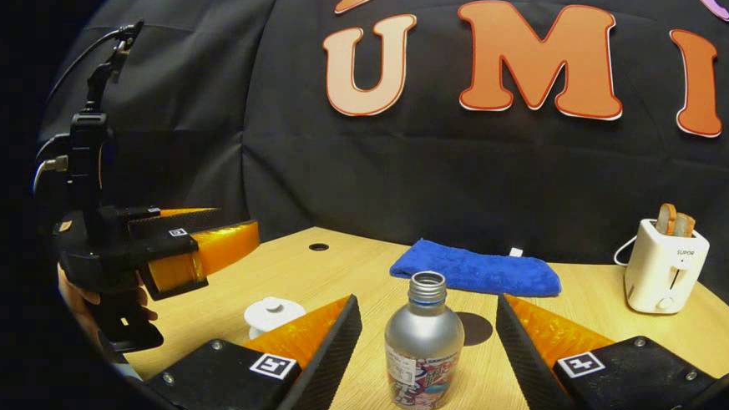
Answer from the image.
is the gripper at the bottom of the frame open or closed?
It's open, with a wide gap between the two fingers.
How far away does pixel column 279, row 314 sit from the point where this was shot? Measure in inches. Leave out the unit.
12.3
Does the upright silvery bottle at pixel column 423, row 354 or pixel column 267, row 104 sit farther from the camera?
pixel column 267, row 104
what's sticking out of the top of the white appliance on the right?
Two slices of what looks like bread are sticking out of its top.
Work out which of pixel column 415, row 334 and pixel column 386, row 31 is closer to the camera.
pixel column 415, row 334
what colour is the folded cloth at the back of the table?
bright blue
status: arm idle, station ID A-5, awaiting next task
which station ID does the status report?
A-5
